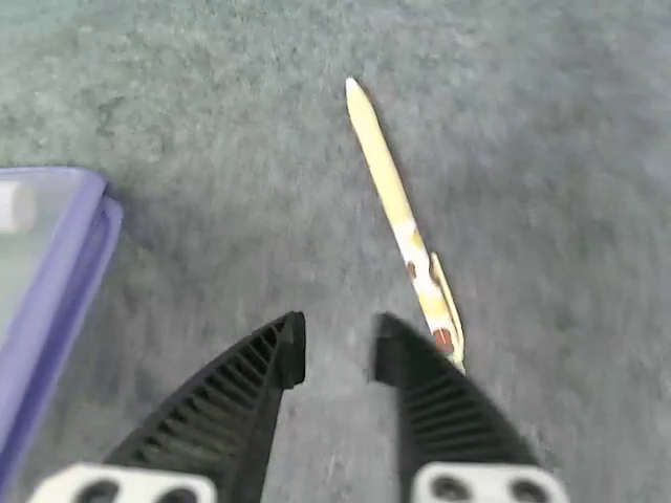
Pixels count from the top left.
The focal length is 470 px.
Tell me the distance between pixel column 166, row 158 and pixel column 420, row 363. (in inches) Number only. 6.3
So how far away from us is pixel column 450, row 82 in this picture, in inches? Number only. 8.7
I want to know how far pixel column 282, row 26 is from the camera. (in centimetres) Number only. 21.8
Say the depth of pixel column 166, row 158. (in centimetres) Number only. 21.5
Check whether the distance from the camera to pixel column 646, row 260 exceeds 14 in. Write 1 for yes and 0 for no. 0
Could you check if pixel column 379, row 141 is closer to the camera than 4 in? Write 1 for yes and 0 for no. 0
